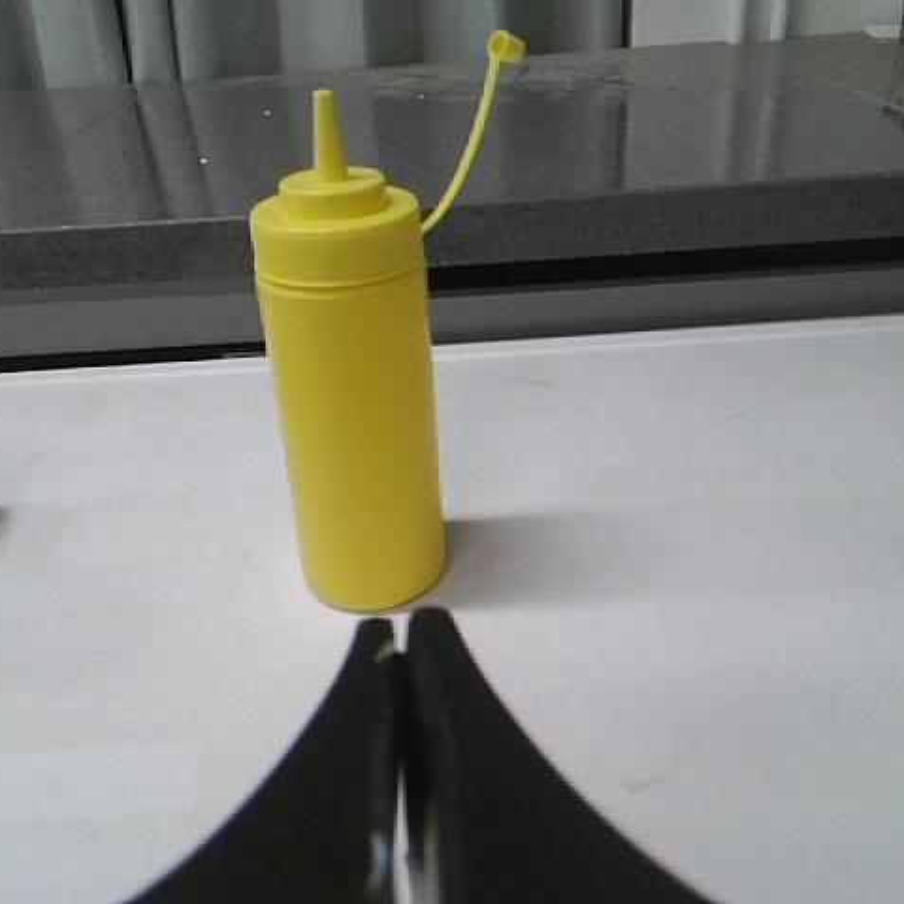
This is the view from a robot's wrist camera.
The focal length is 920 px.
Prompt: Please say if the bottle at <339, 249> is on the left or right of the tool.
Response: left

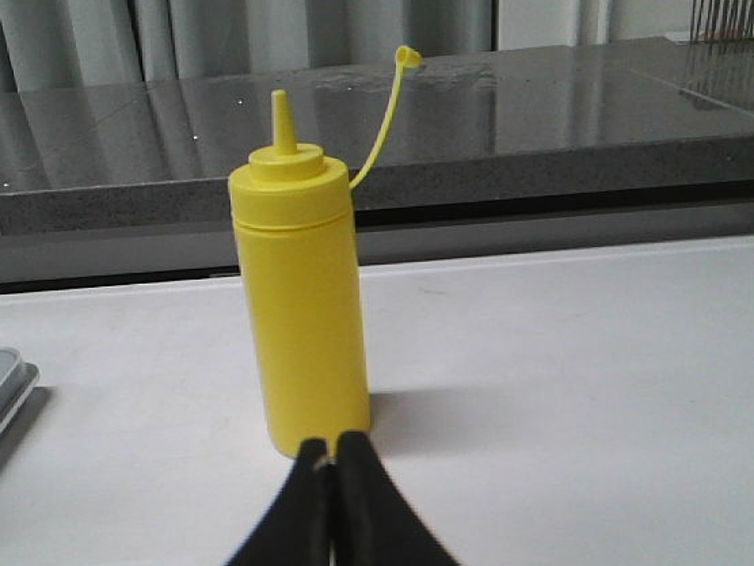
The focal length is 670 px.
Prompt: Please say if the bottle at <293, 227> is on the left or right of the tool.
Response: left

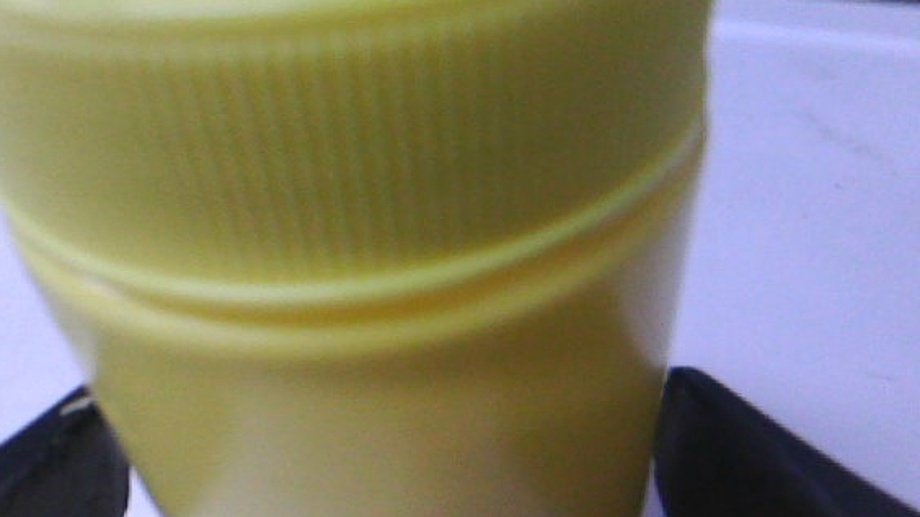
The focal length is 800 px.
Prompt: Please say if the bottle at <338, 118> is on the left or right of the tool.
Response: left

